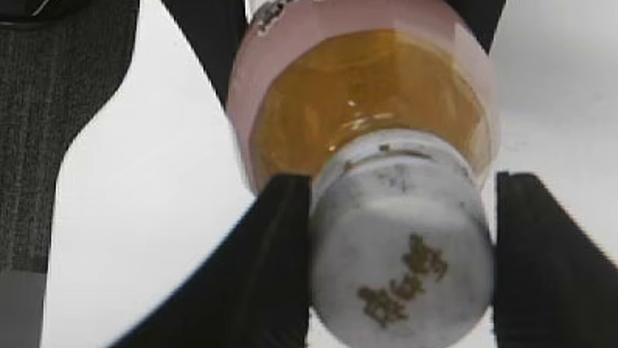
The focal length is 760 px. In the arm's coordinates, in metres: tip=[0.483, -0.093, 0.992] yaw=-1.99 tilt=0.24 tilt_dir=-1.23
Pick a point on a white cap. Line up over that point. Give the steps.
White cap: at (398, 222)
Spot straight below the gripper: (406, 233)
Offset right in the picture: about -0.002 m
Offset up in the picture: about 0.005 m
Picture right, in the arm's axes = (cos(yaw), sin(yaw)) = (cos(-1.99), sin(-1.99)) = (-0.407, -0.913)
Picture up, in the arm's axes = (-sin(yaw), cos(yaw)) = (0.913, -0.407)
Move = offset right * picture right + offset up * picture up = -0.002 * (-0.407, -0.913) + 0.005 * (0.913, -0.407) = (0.005, 0.000) m
New position = tip + move = (0.483, -0.093) + (0.005, 0.000) = (0.488, -0.093) m
Distance to move = sqrt(0.005^2 + 0.000^2) = 0.005 m
Lined up before moving (within 0.02 m)? 0.005 < 0.02, so yes
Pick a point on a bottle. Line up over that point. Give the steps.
Bottle: at (364, 80)
Spot straight below the gripper: (406, 233)
Offset right in the picture: about -0.002 m
Offset up in the picture: about 0.017 m
Picture right, in the arm's axes = (cos(yaw), sin(yaw)) = (cos(-1.99), sin(-1.99)) = (-0.407, -0.913)
Picture up, in the arm's axes = (-sin(yaw), cos(yaw)) = (0.913, -0.407)
Move = offset right * picture right + offset up * picture up = -0.002 * (-0.407, -0.913) + 0.017 * (0.913, -0.407) = (0.016, -0.005) m
New position = tip + move = (0.483, -0.093) + (0.016, -0.005) = (0.499, -0.098) m
Distance to move = sqrt(0.016^2 + (-0.005)^2) = 0.017 m
Lined up before moving (within 0.02 m)? 0.017 < 0.02, so yes
